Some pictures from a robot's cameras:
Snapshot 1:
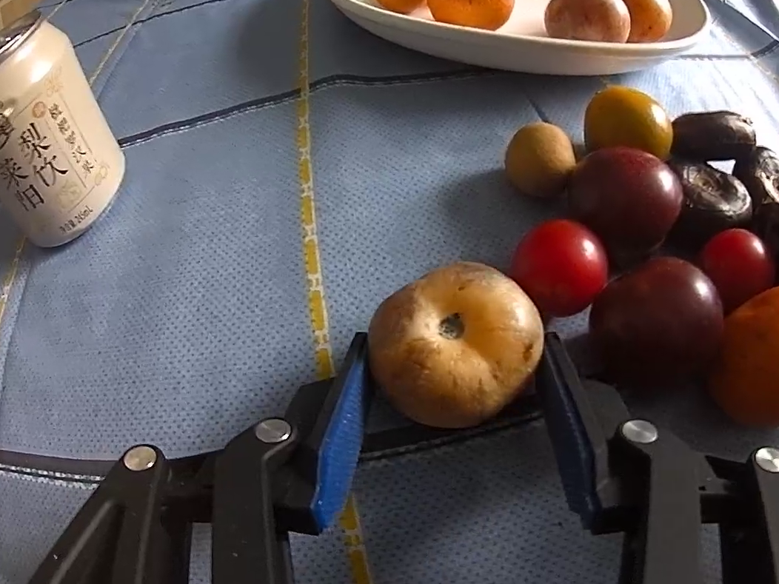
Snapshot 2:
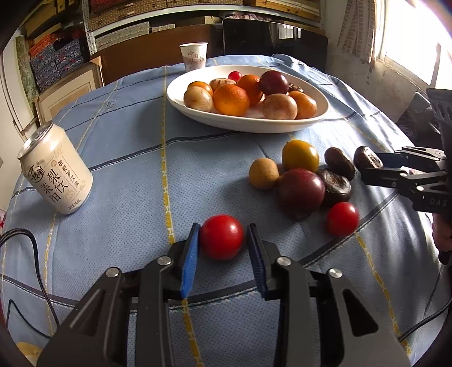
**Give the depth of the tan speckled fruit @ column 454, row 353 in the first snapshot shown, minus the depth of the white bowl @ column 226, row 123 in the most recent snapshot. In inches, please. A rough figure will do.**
-3 in

